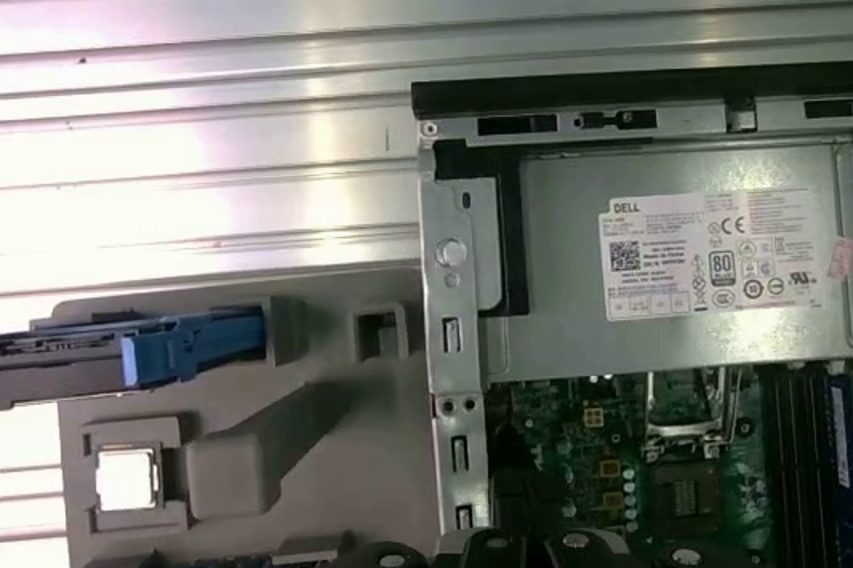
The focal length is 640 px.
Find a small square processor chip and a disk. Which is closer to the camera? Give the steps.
Small square processor chip: at (130, 480), depth ≈ 34.9 cm
Disk: at (152, 346), depth ≈ 21.7 cm
Depths: 21.7 < 34.9
Closer to the camera: disk
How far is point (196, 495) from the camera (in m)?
0.228
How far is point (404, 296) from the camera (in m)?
0.373
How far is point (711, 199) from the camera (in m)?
0.222
